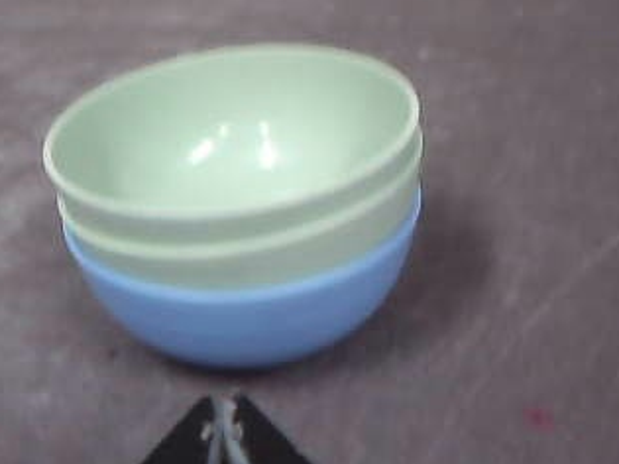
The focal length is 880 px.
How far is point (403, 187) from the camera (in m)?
0.30
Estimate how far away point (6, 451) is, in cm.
31.2
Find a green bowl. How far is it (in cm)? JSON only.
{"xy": [244, 142], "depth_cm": 39.5}
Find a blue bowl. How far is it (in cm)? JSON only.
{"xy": [268, 325], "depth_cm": 29.3}
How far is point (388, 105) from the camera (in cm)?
32.2
